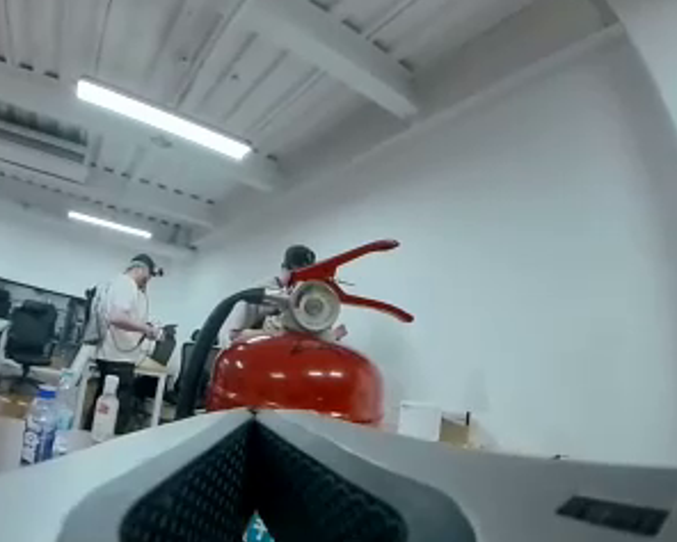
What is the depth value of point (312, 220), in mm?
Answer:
3198 millimetres
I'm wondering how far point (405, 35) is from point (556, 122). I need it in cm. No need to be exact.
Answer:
106 centimetres
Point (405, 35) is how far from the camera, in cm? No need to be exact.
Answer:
197 centimetres
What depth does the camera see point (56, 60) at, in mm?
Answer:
1853 millimetres
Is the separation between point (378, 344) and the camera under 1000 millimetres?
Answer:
no
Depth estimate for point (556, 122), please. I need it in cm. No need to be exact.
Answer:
172 centimetres
